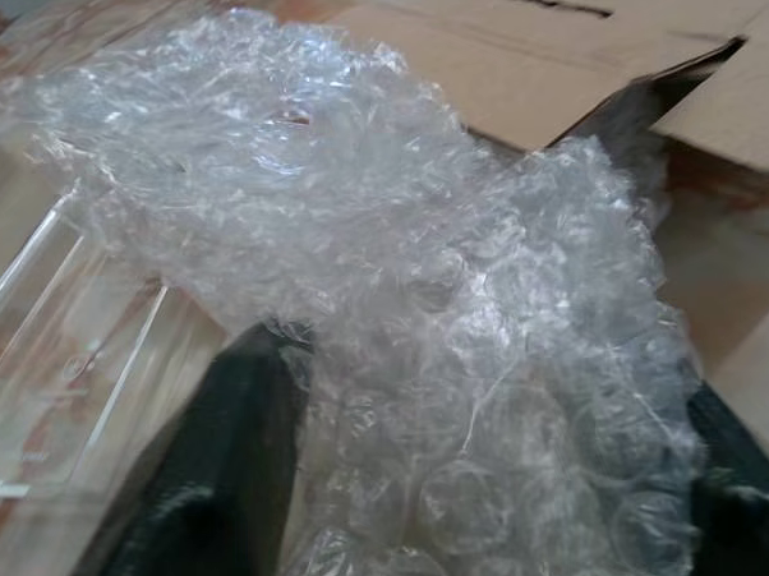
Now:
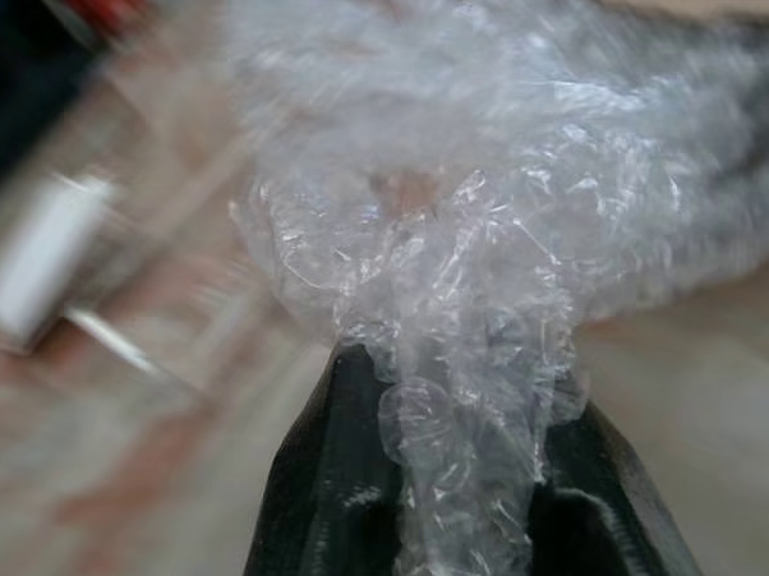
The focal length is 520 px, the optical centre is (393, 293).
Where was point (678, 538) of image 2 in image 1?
on the gripper
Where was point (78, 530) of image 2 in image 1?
out of view
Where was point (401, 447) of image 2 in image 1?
moved
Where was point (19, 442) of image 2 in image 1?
out of view
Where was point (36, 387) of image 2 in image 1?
out of view
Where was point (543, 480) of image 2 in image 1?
on the gripper
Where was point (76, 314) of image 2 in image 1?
out of view
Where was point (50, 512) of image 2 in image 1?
out of view
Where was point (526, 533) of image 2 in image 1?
on the gripper
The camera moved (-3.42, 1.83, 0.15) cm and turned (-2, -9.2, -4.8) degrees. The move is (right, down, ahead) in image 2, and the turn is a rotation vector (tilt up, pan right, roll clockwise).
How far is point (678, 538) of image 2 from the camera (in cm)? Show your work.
Match in image 1: it moves with the camera, so can't triangulate
Depth: about 5.6 cm
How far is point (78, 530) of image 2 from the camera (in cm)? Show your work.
Match in image 1: out of view, so can't triangulate
Depth: about 16.2 cm
